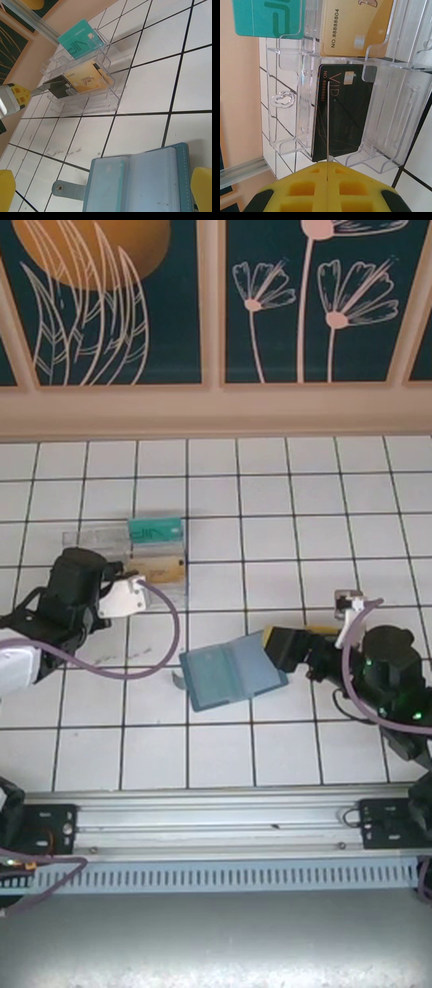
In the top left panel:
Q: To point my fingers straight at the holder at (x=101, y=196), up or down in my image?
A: down
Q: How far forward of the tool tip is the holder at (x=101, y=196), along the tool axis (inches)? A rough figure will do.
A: 4 in
